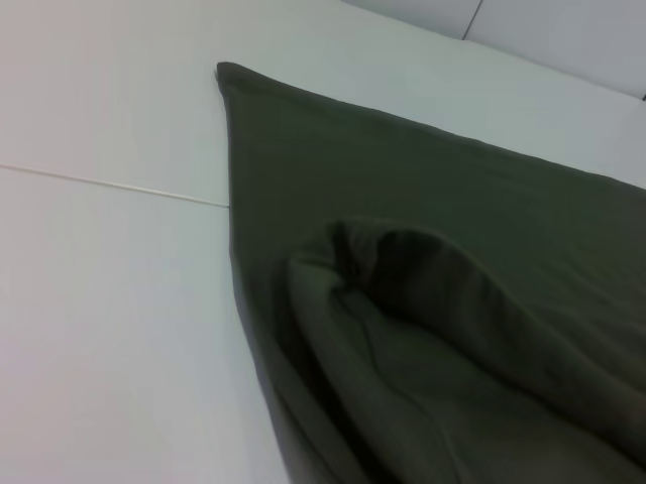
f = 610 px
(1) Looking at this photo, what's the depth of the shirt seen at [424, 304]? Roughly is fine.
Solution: about 27 cm
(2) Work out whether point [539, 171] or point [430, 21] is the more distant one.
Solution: point [430, 21]
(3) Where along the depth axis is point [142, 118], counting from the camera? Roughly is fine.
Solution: about 37 cm
